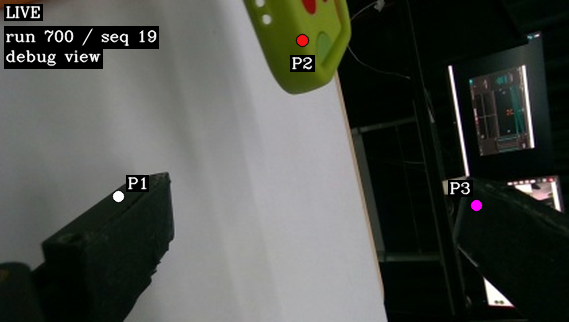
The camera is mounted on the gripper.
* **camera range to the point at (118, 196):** 6.9 centimetres
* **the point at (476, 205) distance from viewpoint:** 7.8 centimetres
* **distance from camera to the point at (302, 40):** 8.2 centimetres
